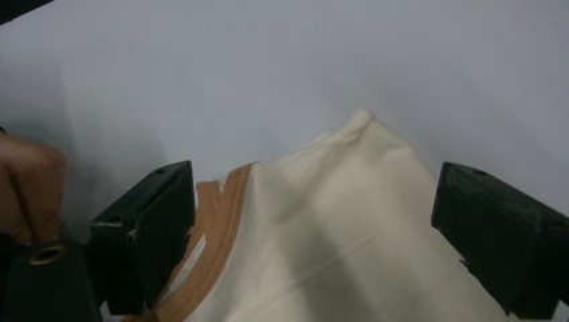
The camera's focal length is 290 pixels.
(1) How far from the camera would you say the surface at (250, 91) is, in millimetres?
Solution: 188
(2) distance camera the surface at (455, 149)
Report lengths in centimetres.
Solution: 14.8
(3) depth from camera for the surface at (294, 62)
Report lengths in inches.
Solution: 7.6
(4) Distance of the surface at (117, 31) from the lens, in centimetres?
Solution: 23.9
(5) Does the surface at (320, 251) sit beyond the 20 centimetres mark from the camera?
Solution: No.
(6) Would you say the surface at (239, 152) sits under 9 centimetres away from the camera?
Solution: No.
